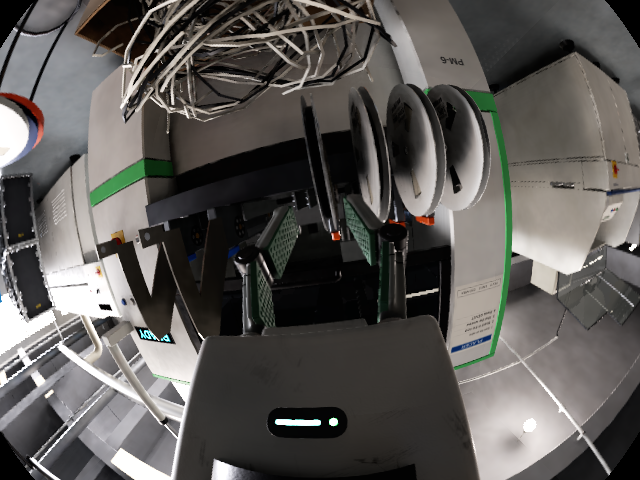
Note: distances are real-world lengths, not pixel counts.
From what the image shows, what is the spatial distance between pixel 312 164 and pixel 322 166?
17 millimetres

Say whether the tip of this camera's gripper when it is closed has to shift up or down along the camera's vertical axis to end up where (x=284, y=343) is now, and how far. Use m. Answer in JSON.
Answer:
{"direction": "down", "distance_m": 0.043}

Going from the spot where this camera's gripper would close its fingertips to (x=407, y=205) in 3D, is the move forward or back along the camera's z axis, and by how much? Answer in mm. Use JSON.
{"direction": "forward", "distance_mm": 151}

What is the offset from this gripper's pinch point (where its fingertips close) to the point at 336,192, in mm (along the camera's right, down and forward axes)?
(33, -84, 291)

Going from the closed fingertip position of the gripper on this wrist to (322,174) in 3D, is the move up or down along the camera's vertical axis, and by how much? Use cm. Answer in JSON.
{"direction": "up", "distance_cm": 5.1}

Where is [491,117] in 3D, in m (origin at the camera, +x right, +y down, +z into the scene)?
(0.420, -0.300, 0.378)

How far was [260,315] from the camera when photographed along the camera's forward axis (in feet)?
0.29

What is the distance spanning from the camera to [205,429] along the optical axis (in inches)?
1.51

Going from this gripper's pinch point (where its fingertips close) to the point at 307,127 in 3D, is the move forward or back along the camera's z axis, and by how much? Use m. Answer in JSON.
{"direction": "forward", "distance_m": 0.047}

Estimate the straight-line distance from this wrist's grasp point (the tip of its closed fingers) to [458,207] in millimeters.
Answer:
212

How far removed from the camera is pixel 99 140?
0.46 metres

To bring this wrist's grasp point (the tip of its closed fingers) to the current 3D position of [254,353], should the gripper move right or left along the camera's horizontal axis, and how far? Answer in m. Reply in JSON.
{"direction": "left", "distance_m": 0.019}

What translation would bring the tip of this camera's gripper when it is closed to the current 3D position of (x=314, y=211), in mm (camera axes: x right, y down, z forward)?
(-22, -99, 722)

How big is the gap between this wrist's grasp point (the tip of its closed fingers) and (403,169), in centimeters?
20.0

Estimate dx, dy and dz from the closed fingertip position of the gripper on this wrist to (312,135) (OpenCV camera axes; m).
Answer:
(-0.008, -0.089, 0.046)

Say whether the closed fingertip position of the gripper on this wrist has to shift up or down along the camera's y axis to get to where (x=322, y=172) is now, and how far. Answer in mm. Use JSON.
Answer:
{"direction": "up", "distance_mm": 53}

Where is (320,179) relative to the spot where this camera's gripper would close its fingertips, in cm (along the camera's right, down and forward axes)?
(0.0, -4.6, 5.8)

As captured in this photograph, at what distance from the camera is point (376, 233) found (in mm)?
119

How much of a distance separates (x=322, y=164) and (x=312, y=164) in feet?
0.06

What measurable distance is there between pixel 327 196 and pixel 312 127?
0.07 metres
